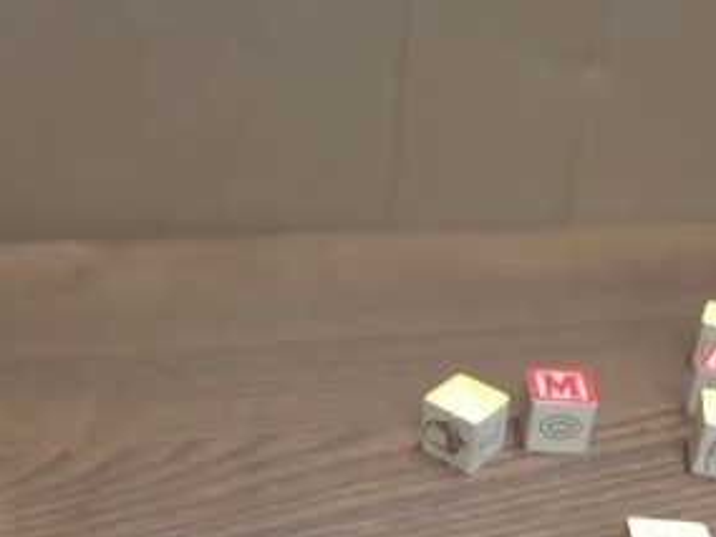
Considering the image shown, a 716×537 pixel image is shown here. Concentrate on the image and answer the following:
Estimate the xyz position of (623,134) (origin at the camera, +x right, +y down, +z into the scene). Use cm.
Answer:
(20.8, -10.4, 65.0)

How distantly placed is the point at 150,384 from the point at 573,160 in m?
0.38

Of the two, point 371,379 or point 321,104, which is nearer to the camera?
point 371,379

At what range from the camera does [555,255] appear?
1.977 ft

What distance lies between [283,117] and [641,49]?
0.27 meters

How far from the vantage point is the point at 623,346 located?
19.19 inches

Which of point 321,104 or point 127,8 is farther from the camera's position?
point 321,104

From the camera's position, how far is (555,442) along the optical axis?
39.1cm

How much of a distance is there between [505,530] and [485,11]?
1.264 feet

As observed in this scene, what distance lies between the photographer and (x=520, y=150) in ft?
2.10

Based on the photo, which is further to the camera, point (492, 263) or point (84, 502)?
point (492, 263)

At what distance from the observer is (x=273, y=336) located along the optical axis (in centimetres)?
48.4

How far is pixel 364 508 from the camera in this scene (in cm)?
35.3

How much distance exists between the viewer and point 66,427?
397 mm

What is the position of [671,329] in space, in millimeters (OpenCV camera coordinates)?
(197, 39, 512)

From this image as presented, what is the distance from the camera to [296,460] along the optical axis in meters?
0.38

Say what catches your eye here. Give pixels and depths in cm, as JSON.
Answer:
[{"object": "brown cardboard wall", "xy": [311, 54], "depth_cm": 58.5}]

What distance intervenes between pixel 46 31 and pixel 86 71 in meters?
0.04
